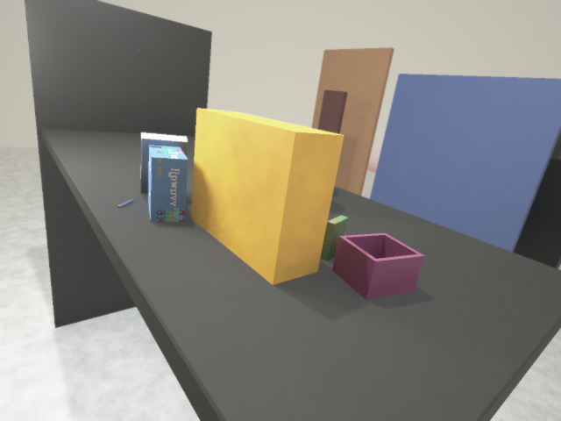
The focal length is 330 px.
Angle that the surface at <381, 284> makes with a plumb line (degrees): 0 deg
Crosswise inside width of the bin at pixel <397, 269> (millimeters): 53 millimeters
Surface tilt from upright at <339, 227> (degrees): 1 deg
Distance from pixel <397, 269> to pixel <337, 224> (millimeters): 91 millimeters
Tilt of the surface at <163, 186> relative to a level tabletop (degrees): 90 deg
